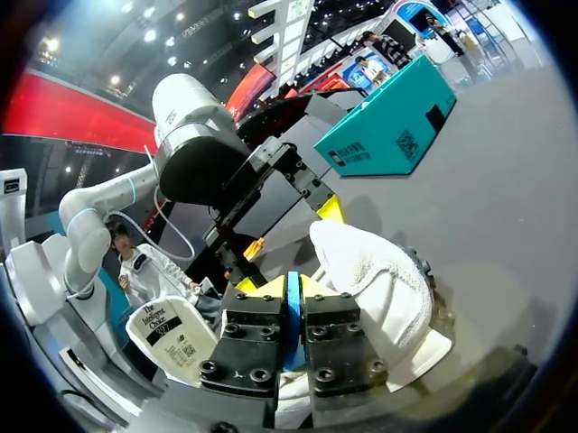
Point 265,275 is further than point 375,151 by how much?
approximately 0.16 metres
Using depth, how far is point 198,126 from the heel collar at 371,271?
approximately 0.15 metres
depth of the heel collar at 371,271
approximately 0.08 metres
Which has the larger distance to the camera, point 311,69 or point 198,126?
point 311,69
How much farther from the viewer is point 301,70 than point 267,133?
approximately 3.28 metres
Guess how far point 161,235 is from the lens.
approximately 2.44 metres
